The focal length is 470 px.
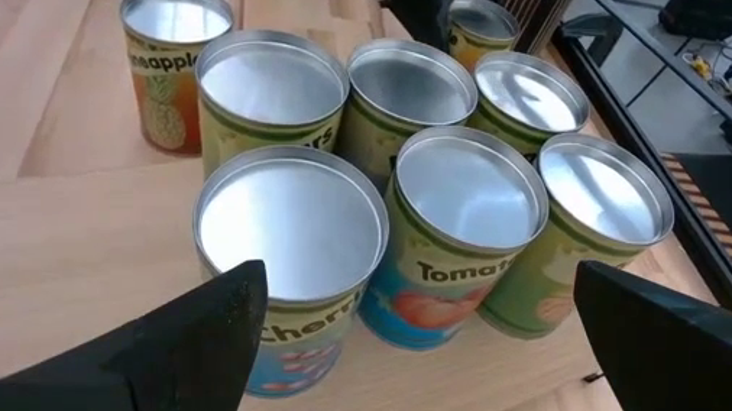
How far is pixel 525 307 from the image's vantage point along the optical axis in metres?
0.25

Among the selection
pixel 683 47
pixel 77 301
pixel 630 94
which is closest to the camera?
pixel 77 301

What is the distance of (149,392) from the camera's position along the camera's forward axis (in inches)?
2.48

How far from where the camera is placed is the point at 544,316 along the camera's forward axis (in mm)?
248

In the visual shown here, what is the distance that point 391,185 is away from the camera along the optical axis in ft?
0.65

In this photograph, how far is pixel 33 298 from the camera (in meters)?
0.23

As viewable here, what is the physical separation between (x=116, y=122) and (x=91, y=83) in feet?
0.16

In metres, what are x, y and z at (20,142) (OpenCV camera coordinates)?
(-0.239, -0.044, 0.331)

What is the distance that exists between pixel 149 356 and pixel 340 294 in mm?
95

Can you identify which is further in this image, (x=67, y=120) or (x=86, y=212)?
(x=67, y=120)

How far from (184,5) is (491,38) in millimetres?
233

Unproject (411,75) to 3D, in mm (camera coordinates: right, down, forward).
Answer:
(24, -67, 239)

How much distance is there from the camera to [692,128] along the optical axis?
7.097 ft

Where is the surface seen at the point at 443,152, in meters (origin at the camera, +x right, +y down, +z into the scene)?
(0.035, -0.024, 0.210)

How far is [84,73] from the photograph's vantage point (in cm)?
38.5

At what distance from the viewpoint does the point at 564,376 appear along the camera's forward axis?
0.26 meters

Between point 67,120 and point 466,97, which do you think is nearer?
point 466,97

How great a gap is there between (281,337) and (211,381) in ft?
0.30

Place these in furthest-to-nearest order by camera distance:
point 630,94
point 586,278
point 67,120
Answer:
point 630,94
point 67,120
point 586,278

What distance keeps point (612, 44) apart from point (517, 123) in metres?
0.48

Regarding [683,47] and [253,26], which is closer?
[253,26]

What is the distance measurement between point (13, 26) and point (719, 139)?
2666 mm

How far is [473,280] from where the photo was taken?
0.650 feet
